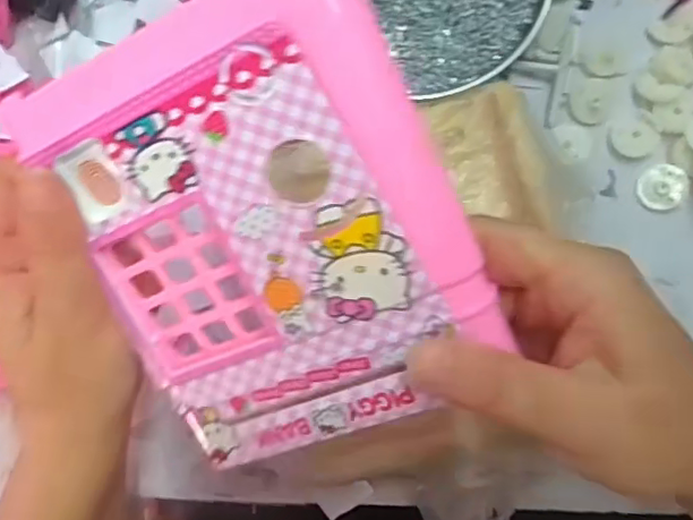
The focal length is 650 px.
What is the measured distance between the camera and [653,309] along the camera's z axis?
22.6 centimetres

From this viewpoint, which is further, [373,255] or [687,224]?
[687,224]

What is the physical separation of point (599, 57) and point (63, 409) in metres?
0.32

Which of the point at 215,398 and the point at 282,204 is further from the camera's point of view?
the point at 215,398

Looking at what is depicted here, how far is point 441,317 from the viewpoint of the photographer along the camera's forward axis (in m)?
0.23

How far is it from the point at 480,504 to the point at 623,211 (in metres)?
0.17

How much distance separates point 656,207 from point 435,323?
0.20m

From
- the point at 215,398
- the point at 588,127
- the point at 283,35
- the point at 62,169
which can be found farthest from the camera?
the point at 588,127

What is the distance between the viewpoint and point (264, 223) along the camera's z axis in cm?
21.7

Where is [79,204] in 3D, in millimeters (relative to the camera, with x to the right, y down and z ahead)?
(-95, -20, 222)

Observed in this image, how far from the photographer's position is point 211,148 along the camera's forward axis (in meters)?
0.21

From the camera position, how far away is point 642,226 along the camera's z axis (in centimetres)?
37.2

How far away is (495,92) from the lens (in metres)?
0.34

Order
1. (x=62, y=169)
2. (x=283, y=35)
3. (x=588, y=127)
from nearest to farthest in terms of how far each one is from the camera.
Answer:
(x=283, y=35), (x=62, y=169), (x=588, y=127)

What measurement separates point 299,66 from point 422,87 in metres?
0.17

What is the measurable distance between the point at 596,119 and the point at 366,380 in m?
0.21

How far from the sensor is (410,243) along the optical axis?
0.22 metres

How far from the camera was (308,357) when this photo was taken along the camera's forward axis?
23.6 centimetres

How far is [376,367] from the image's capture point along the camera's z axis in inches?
9.26

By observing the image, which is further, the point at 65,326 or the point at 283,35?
the point at 65,326

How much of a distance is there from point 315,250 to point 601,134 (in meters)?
0.21

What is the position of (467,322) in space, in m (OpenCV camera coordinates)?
(0.039, 0.021, 0.226)

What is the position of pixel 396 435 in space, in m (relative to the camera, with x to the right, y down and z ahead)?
(0.023, 0.089, 0.338)
